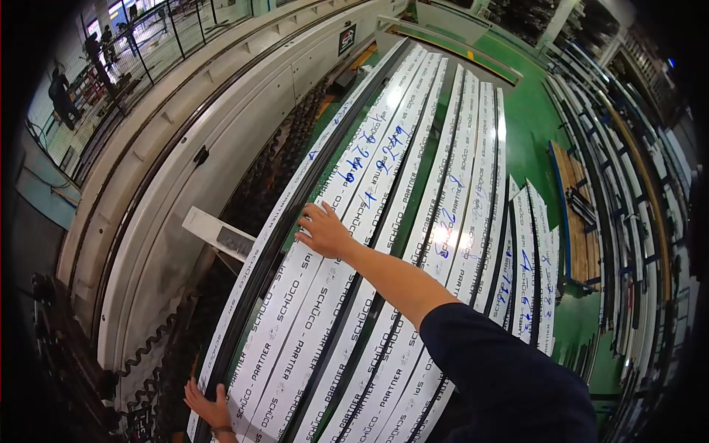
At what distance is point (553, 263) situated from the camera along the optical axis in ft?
2.090

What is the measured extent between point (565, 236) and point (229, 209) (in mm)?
3005

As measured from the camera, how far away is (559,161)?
1979mm

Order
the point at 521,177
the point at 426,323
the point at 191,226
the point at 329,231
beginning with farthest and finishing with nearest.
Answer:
the point at 521,177 → the point at 191,226 → the point at 329,231 → the point at 426,323

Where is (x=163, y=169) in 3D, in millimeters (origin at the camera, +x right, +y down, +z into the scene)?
(-745, -205, 598)

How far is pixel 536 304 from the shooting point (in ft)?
1.761

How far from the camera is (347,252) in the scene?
0.496m

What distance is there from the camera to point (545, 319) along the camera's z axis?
1.704 ft

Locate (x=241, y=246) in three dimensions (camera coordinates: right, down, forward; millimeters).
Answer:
(-351, 69, 605)

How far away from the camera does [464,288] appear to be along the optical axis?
582mm

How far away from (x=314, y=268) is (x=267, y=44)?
1969 millimetres

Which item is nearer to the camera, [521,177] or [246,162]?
[246,162]

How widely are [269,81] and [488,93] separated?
49.34 inches

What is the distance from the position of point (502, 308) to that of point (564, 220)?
7.200 feet

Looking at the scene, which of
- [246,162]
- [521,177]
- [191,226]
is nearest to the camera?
[191,226]

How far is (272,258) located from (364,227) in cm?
26.5

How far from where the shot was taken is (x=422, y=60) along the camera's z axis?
108.4 centimetres

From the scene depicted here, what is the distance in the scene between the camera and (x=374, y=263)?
17.22 inches

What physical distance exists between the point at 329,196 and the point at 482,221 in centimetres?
49.8

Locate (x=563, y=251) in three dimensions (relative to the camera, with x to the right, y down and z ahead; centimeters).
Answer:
(213.5, 29.2, 165.3)

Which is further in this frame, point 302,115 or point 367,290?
point 302,115

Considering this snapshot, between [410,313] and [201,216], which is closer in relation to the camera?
[410,313]

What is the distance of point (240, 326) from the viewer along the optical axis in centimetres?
47.9
